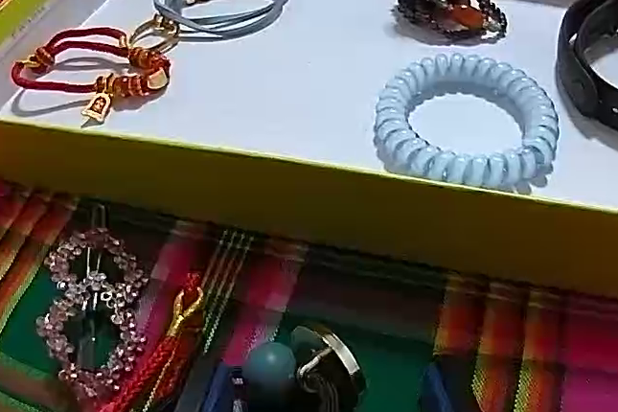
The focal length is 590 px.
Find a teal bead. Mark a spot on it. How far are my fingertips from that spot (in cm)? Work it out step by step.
Where the fingertips would meet: pixel (326, 389), depth ≈ 12.9 cm
Teal bead: pixel (269, 362), depth ≈ 12.1 cm
Ahead = object depth - fingertip depth = 12.1 - 12.9 = -0.8 cm
Right of the fingertips ≈ -1.2 cm
Down from the fingertips ≈ -0.8 cm
Total distance = sqrt(ahead^2 + right^2 + down^2) = sqrt((-0.8)^2 + (-1.2)^2 + (-0.8)^2) = 1.6 cm
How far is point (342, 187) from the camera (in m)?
0.12
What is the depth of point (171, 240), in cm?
15.7
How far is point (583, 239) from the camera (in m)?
0.12
